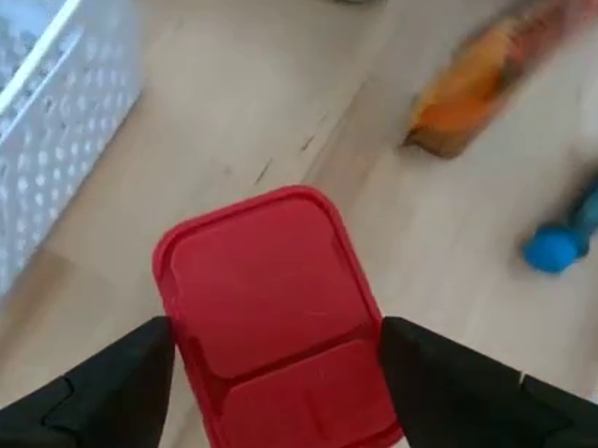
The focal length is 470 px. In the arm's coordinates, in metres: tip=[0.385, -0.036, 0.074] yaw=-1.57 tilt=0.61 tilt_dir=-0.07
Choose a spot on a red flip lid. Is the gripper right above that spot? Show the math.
Red flip lid: at (277, 336)
Where the gripper would land: (280, 342)
Error right in the picture ≈ -0.001 m
Error up in the picture ≈ 0.001 m
Picture right, in the arm's axes = (cos(yaw), sin(yaw)) = (cos(-1.57), sin(-1.57)) = (0.001, -1.000)
Picture up, in the arm's axes = (-sin(yaw), cos(yaw)) = (1.000, 0.001)
Move = error right × picture right + error up × picture up = -0.001 × (0.001, -1.000) + 0.001 × (1.000, 0.001) = (0.001, 0.001) m
Goal = tip + move = (0.385, -0.036) + (0.001, 0.001) = (0.386, -0.035) m
Length of the move = √(0.001² + 0.001²) = 0.001 m
Lined up (within 0.02 m)? 0.001 < 0.02, so yes
